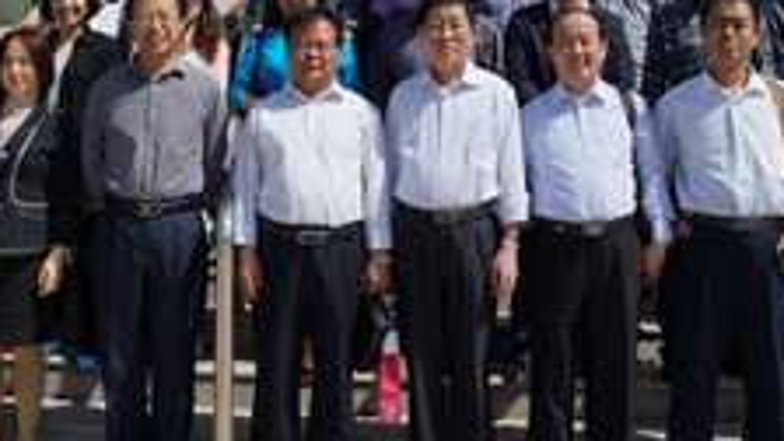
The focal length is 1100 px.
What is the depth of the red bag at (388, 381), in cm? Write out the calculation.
Edge pixels: (390, 327), (390, 423)
Real span ~ 33.1 cm
Span in pixels = 423 - 327 = 96 px
Distance = focal length * real span / span in pixels = 1100 * 33.1 / 96 = 379.3 cm
